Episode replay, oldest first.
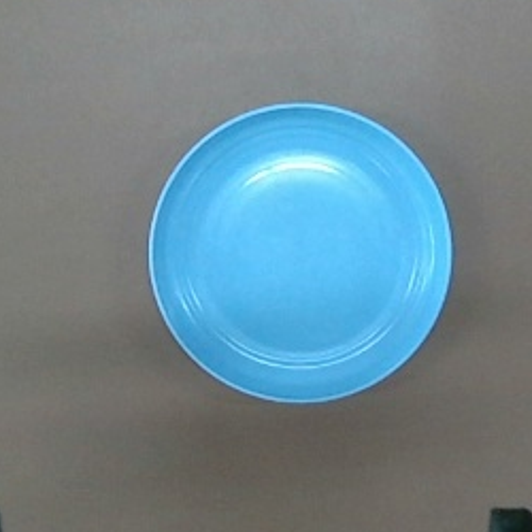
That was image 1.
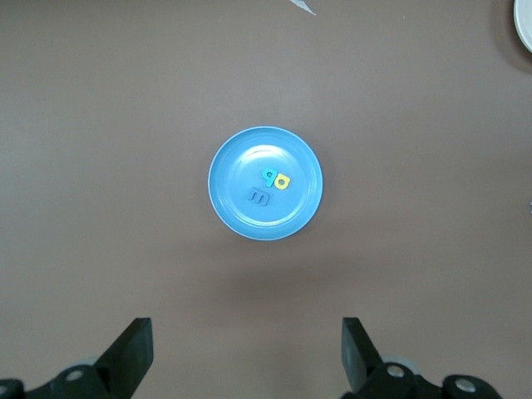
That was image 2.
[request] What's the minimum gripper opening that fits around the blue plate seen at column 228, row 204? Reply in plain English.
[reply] 19.8 centimeters or so.
